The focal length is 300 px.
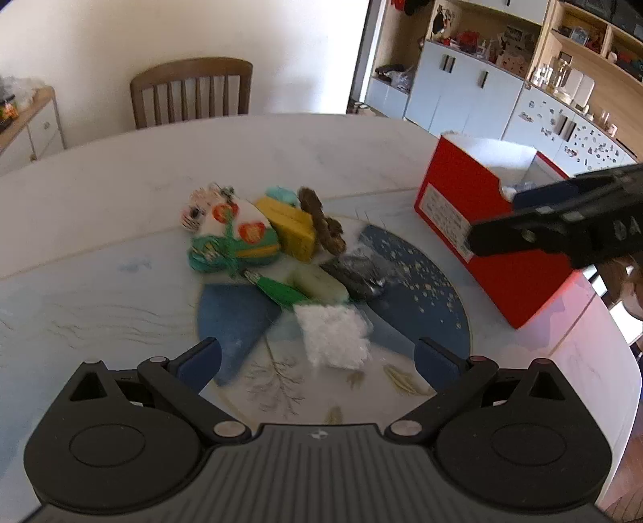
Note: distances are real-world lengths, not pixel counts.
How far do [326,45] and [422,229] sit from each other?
44.63 inches

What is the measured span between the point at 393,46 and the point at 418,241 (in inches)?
123.49

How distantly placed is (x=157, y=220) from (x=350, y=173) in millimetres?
264

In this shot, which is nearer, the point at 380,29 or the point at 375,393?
the point at 375,393

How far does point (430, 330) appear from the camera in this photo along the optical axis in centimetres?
25.1

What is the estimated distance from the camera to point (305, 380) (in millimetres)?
205

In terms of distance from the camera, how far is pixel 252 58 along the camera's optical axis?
0.96 metres

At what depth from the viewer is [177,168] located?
0.36 metres

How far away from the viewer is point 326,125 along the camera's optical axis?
1.740 feet

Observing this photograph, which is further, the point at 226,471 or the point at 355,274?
the point at 355,274

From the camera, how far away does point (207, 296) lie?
240mm

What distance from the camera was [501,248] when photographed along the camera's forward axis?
131 mm

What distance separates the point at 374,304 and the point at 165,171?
317 millimetres

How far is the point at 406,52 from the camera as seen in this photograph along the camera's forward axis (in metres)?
2.48

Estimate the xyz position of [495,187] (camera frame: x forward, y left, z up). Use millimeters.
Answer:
(256, -177, 80)

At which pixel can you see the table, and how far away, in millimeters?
(101,209), 292 millimeters

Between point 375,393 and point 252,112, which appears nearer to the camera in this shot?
point 375,393

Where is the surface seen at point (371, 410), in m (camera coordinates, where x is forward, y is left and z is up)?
(0.195, -0.038, -0.101)
